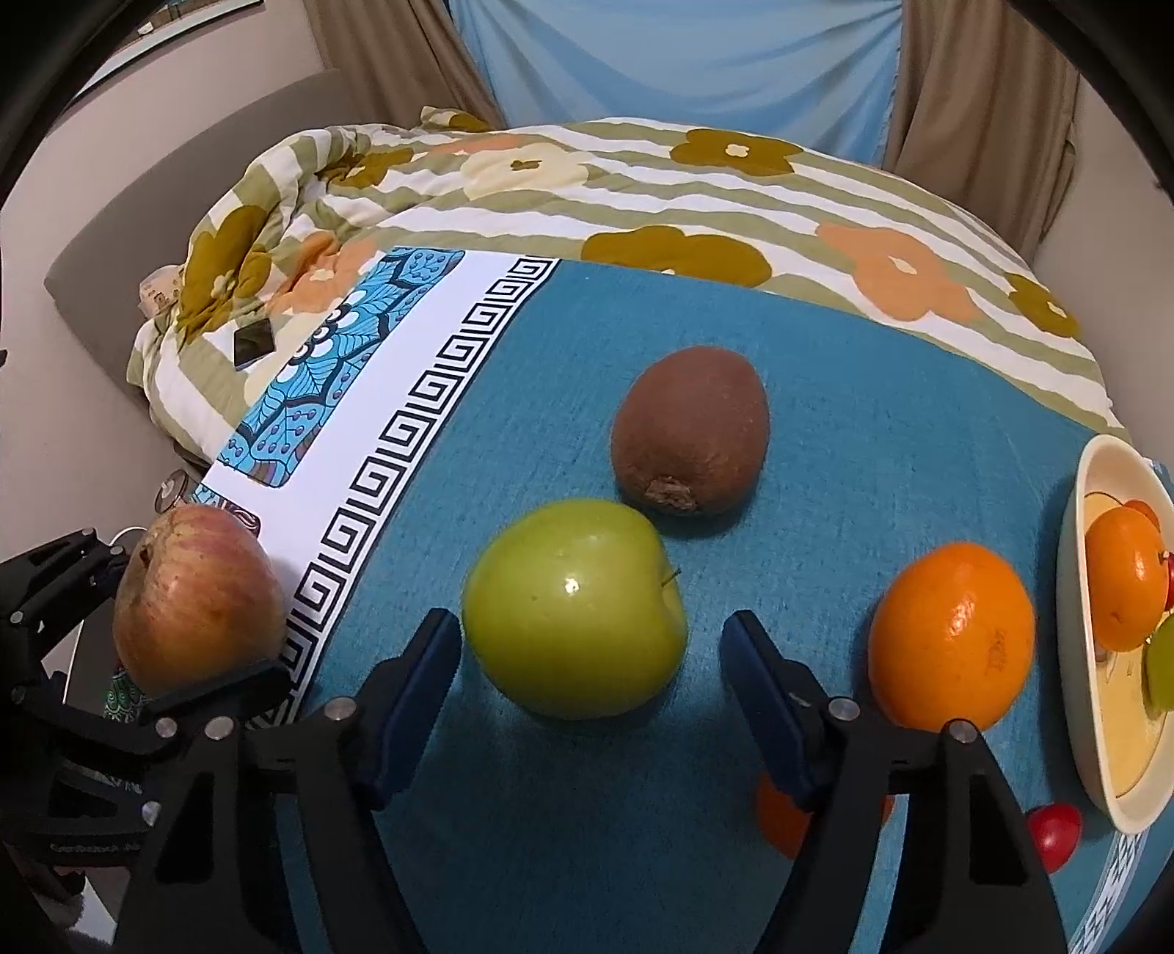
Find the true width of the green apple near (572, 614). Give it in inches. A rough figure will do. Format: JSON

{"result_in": 2}

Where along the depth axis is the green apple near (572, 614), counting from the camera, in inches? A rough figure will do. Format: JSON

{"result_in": 3}

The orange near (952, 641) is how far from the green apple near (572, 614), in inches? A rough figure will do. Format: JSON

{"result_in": 4}

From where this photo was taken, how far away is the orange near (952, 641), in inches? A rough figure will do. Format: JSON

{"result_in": 3}

